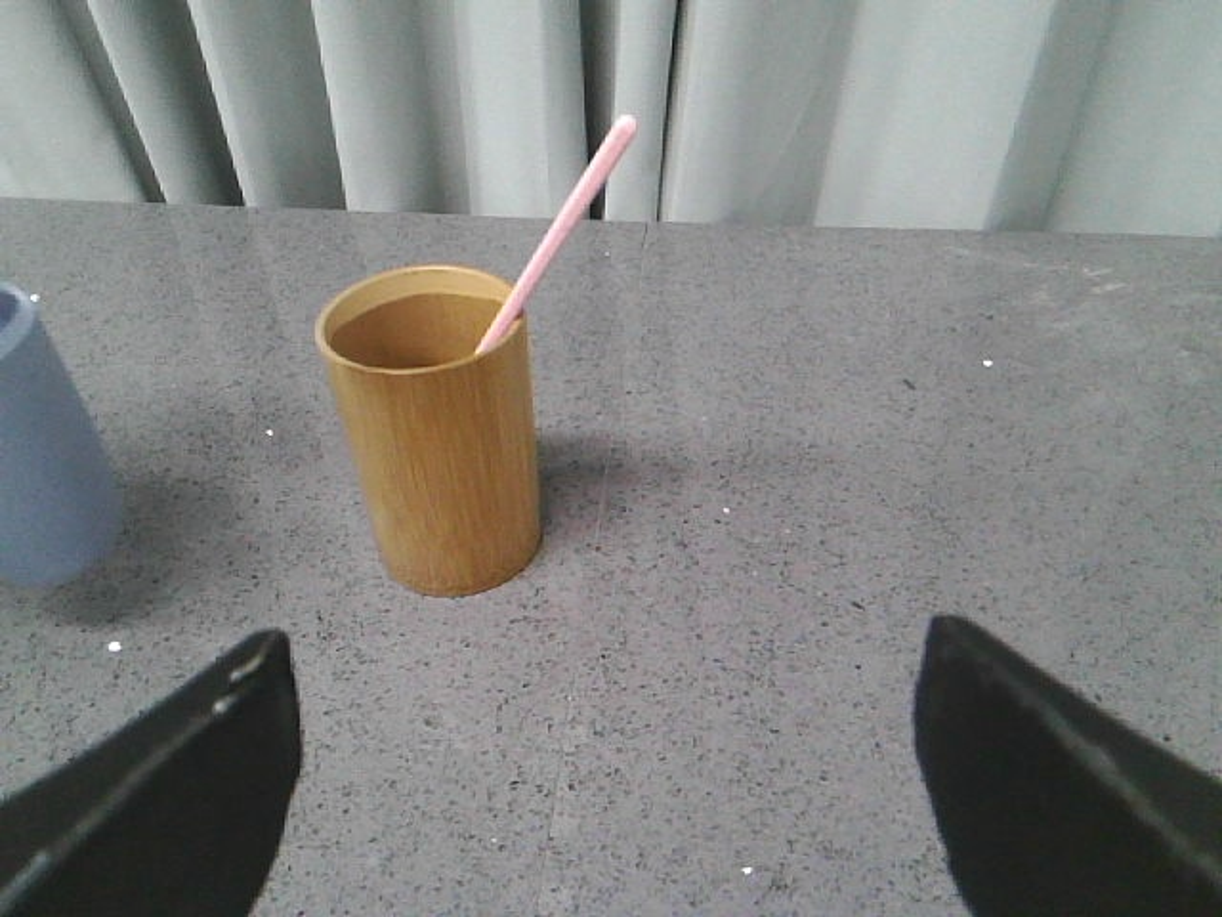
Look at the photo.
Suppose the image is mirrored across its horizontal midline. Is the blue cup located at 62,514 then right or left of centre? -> left
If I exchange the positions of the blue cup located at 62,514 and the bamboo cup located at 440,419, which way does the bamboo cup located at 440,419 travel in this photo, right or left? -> left
